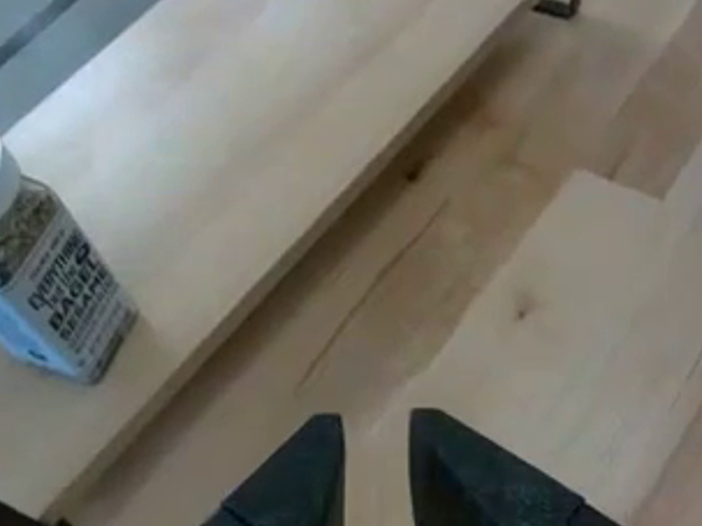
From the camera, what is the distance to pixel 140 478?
32.5 centimetres

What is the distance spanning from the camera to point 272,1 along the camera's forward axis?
440mm

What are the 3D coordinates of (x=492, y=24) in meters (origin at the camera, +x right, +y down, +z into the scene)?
(0.071, -0.120, 0.395)

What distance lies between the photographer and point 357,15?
0.419 m

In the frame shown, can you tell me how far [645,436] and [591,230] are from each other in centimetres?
10.5

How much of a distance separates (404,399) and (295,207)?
0.326ft

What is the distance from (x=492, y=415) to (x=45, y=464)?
18.4 centimetres

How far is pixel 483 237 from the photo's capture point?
1.223 feet

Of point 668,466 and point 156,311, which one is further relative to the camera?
point 156,311

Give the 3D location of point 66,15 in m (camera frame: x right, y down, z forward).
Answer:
(-0.770, -0.667, 2.016)

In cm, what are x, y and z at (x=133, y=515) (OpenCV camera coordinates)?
(-9.5, 11.0, 31.5)

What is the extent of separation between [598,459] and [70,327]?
0.213 m

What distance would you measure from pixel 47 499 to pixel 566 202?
272mm

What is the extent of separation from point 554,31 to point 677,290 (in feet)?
0.610

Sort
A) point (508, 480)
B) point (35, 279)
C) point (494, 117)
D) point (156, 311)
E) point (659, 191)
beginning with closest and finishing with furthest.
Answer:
point (508, 480), point (35, 279), point (156, 311), point (659, 191), point (494, 117)

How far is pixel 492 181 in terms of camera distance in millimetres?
392

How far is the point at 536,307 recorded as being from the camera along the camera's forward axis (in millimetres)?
345

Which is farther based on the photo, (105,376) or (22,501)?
(105,376)

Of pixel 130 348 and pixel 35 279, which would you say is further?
pixel 130 348

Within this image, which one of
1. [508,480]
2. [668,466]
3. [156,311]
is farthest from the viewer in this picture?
[156,311]

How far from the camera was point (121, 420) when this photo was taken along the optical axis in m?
0.294

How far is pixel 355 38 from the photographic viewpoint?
0.408 m

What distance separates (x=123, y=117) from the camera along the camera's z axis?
1.317 ft
